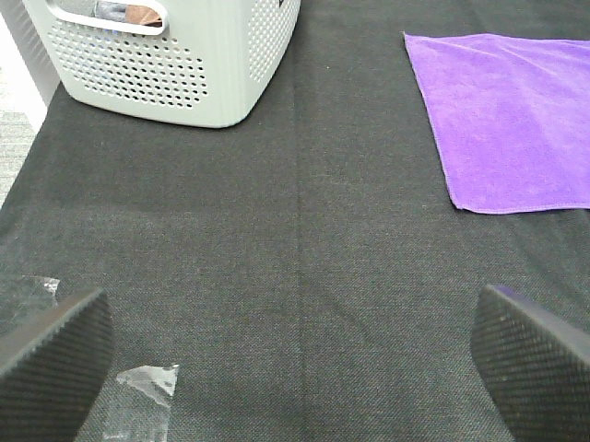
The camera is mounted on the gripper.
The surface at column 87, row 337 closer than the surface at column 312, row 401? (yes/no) Yes
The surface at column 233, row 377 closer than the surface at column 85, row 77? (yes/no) Yes
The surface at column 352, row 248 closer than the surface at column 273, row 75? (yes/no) Yes
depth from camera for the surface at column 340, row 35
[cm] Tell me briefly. 64.2 cm.
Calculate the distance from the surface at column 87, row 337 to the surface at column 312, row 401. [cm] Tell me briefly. It comes to 25.2 cm.
